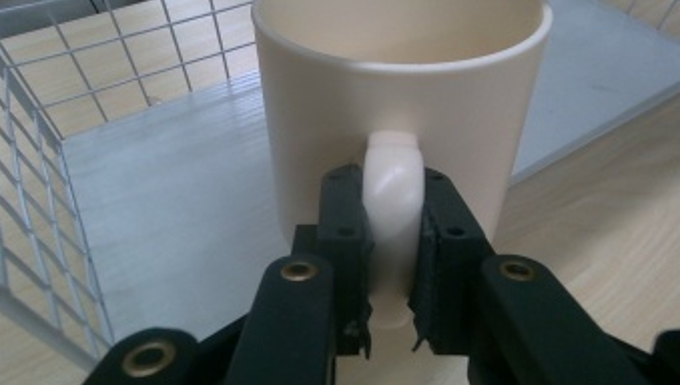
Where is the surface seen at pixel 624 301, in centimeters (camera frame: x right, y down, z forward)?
(12.9, 4.9, 19.8)

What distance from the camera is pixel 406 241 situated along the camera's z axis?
8.2 centimetres

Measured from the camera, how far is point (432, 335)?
0.08 metres

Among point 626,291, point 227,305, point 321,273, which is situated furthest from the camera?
point 626,291

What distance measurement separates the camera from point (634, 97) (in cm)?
26.5

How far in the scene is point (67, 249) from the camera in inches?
8.34

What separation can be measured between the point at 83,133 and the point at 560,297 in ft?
0.84

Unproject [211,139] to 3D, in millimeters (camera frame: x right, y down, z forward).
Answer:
(-71, -29, 239)

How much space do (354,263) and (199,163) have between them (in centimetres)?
17.3

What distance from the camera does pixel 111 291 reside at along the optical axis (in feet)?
0.60

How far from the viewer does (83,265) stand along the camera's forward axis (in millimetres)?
206

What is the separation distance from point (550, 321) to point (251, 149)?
0.20 metres

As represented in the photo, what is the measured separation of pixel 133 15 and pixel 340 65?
0.34 m

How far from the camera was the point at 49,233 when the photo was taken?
218mm

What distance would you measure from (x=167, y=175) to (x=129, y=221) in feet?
0.10

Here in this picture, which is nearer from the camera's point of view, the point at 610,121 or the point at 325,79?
the point at 325,79

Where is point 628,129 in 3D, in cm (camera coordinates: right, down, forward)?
(18.1, -4.0, 27.0)

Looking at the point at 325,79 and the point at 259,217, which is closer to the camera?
the point at 325,79

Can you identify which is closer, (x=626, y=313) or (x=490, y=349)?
(x=490, y=349)

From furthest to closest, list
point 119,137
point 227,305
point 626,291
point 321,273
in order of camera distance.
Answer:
point 119,137, point 626,291, point 227,305, point 321,273

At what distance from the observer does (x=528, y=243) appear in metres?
0.22

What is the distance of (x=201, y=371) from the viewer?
62 mm
